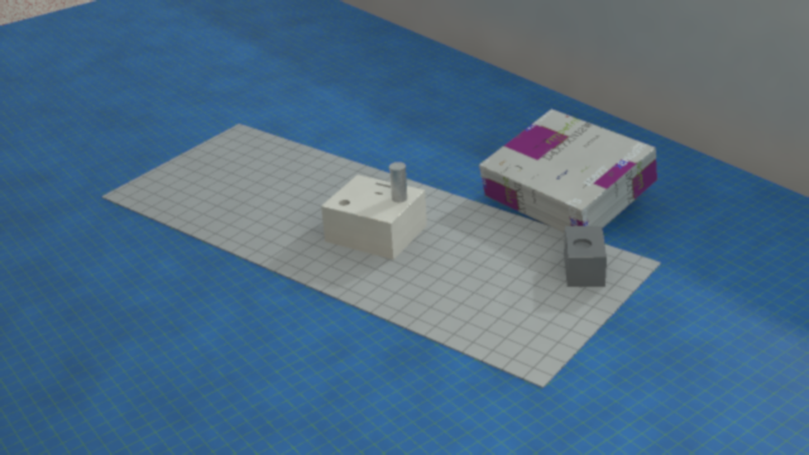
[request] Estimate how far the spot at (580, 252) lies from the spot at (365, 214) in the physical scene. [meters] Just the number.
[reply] 0.239
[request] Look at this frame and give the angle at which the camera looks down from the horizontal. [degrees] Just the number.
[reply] 32
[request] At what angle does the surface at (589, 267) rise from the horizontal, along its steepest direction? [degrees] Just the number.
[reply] 90
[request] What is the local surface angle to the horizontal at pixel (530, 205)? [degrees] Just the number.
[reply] 79
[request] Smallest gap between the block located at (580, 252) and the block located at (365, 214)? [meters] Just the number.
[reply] 0.167
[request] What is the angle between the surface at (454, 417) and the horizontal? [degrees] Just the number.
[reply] 0
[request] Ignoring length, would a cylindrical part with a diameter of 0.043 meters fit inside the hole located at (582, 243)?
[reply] No.
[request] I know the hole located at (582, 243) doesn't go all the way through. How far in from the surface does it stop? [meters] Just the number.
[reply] 0.005
